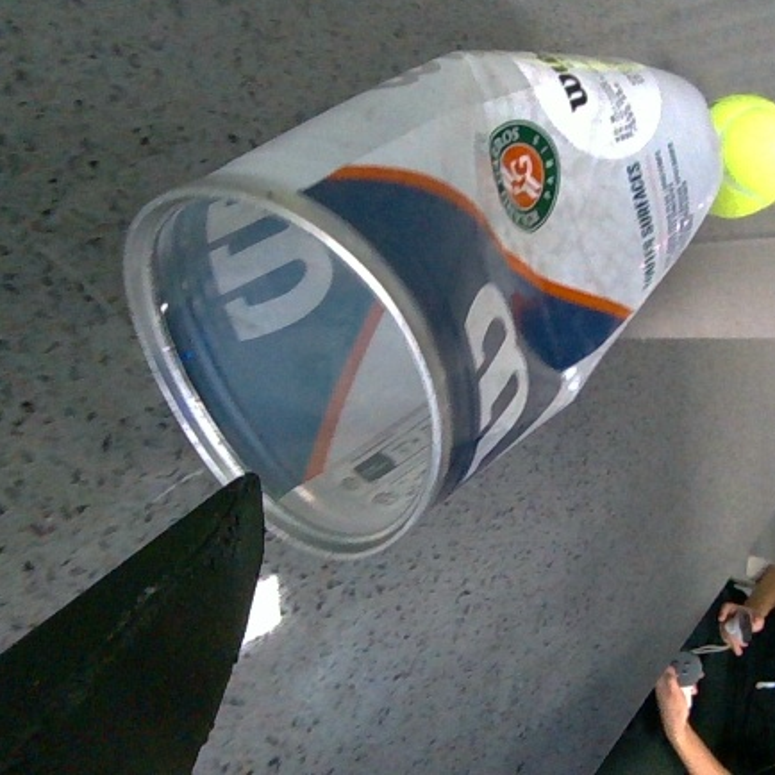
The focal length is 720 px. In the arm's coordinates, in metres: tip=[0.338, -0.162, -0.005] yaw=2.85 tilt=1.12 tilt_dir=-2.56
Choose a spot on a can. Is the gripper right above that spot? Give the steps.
Can: pixel (383, 293)
Going straight down, the gripper lands at: (181, 507)
Gap right in the picture ≈ -0.014 m (measured parallel to the ground, though from here the point appears right of the landing spot)
Gap up in the picture ≈ 0.032 m
Picture right, in the arm's axes = (cos(yaw), sin(yaw)) = (cos(2.85), sin(2.85)) = (-0.958, 0.287)
Picture up, in the arm's axes = (-sin(yaw), cos(yaw)) = (-0.287, -0.958)
Move = gap right × picture right + gap up × picture up = -0.014 × (-0.958, 0.287) + 0.032 × (-0.287, -0.958) = (0.004, -0.035) m
Goal = tip + move = (0.338, -0.162) + (0.004, -0.035) = (0.342, -0.197) m
Length of the move = √(0.004² + (-0.035)²) = 0.035 m
Lined up (within 0.02 m)? 0.035 ≥ 0.02, so no
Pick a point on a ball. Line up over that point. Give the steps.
Ball: pixel (756, 127)
Going straight down, the gripper lands at: (181, 507)
Gap right in the picture ≈ 0.265 m
Gap up in the picture ≈ 0.207 m
Picture right, in the arm's axes = (cos(yaw), sin(yaw)) = (cos(2.85), sin(2.85)) = (-0.958, 0.287)
Picture up, in the arm's axes = (-sin(yaw), cos(yaw)) = (-0.287, -0.958)
Move = gap right × picture right + gap up × picture up = 0.265 × (-0.958, 0.287) + 0.207 × (-0.287, -0.958) = (-0.313, -0.122) m
Goal = tip + move = (0.338, -0.162) + (-0.313, -0.122) = (0.025, -0.284) m
Length of the move = √((-0.313)² + (-0.122)²) = 0.336 m
Lined up already (within 0.02 m)? 0.336 ≥ 0.02, so no
